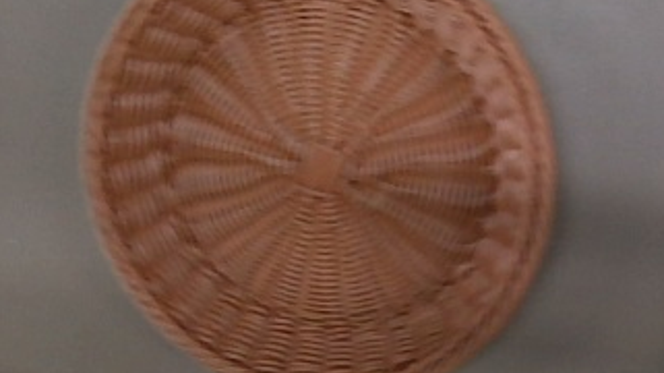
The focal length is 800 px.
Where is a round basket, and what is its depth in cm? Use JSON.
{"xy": [321, 144], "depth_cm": 51.5}
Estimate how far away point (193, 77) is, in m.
0.52
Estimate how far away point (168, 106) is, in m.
0.52
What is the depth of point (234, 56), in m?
0.51
